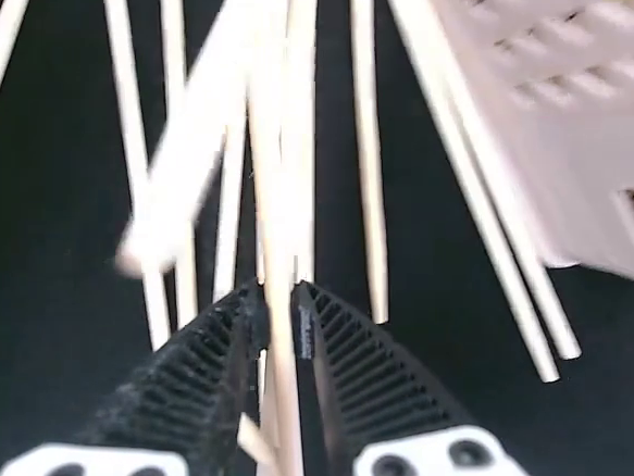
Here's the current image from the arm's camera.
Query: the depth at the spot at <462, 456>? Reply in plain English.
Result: The distance from the camera to the spot at <462, 456> is 8.0 cm.
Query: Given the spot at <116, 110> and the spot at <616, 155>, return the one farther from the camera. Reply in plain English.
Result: Out of the spot at <116, 110> and the spot at <616, 155>, the one further from the camera is the spot at <116, 110>.
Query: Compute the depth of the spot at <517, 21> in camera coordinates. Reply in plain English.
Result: The z-distance from the camera to the spot at <517, 21> is 14.7 cm.
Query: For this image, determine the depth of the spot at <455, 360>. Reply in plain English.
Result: As far as I can tell, the spot at <455, 360> is 21.2 cm from the camera.
